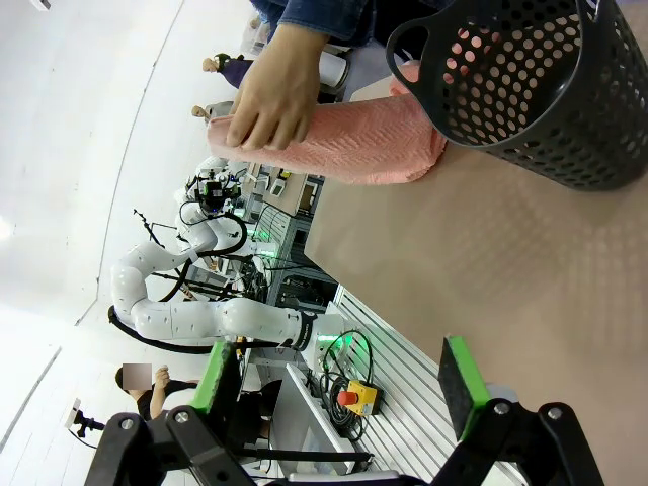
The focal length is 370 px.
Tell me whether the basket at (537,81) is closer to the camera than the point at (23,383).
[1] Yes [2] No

1

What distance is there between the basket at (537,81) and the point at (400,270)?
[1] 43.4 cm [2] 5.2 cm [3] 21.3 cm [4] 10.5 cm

1

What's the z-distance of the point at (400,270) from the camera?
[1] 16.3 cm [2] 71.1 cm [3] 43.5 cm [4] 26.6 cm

2

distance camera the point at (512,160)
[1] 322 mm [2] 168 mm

1

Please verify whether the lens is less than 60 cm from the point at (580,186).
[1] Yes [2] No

1

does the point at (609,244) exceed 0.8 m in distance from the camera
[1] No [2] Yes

1

